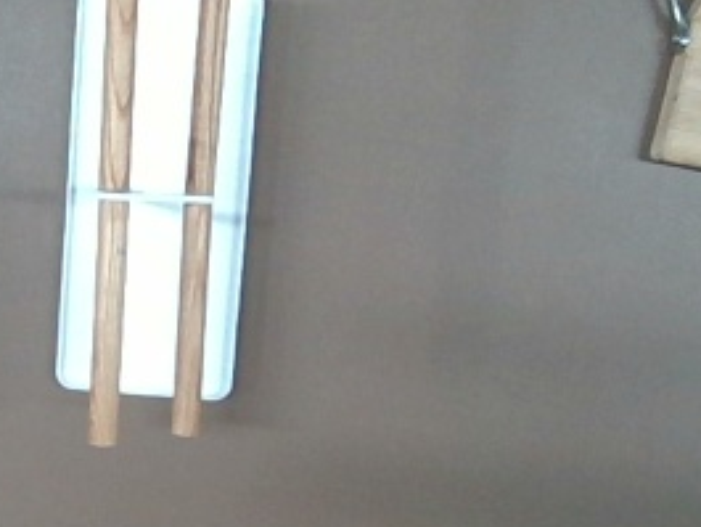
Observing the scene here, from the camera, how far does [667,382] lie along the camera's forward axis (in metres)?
0.652

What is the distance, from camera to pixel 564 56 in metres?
0.626

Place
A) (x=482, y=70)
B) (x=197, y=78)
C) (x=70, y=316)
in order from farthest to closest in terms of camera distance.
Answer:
(x=482, y=70), (x=70, y=316), (x=197, y=78)

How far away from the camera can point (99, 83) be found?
22.83 inches

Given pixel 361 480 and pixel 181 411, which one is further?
pixel 361 480

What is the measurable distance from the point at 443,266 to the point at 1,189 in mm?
265

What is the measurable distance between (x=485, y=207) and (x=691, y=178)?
0.121 meters

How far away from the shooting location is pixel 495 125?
62.5cm

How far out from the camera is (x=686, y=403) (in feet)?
2.149

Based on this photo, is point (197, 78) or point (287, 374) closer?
point (197, 78)

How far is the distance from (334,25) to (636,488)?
1.097 ft

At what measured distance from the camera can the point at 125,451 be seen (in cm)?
60.9

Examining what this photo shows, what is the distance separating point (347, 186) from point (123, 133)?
0.177 m

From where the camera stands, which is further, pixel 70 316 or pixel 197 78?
pixel 70 316

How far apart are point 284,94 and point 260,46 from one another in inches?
1.19

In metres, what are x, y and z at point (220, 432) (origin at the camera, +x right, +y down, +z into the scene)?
(-0.079, 0.103, 0.617)

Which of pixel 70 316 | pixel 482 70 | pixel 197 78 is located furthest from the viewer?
pixel 482 70

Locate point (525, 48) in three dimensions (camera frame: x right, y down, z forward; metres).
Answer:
(0.097, -0.122, 0.623)

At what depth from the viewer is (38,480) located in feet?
1.978

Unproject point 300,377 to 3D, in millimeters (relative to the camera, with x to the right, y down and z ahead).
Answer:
(-31, 69, 621)

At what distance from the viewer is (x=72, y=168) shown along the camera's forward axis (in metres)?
0.581

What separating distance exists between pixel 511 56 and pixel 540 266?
0.402ft

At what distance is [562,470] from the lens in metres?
0.648
